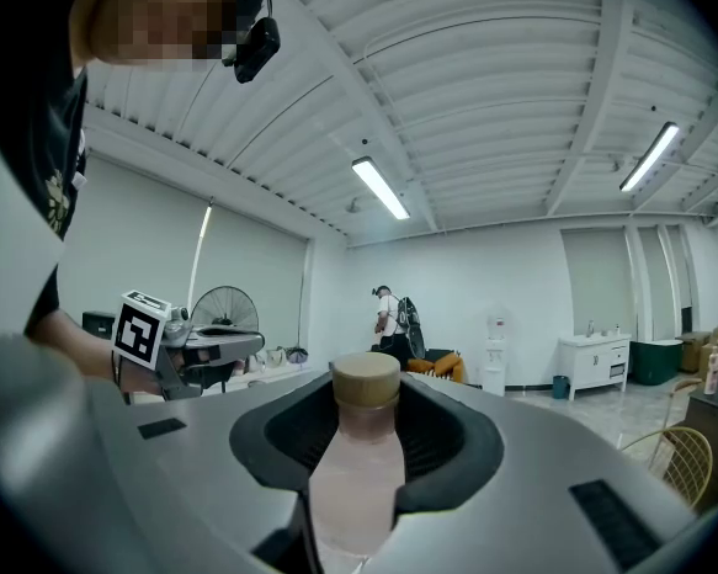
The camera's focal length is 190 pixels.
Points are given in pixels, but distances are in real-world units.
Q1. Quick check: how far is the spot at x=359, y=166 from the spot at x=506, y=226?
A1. 2.78 meters

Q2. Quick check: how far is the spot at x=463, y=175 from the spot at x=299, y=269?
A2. 3.05 meters

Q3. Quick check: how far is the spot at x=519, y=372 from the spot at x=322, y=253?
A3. 4.05 meters

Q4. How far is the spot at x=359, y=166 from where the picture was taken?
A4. 1.54 meters

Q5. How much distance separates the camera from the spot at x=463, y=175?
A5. 1.97 meters

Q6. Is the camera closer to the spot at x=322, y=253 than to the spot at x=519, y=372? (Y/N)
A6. N

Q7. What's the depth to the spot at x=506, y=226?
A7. 2.62 meters

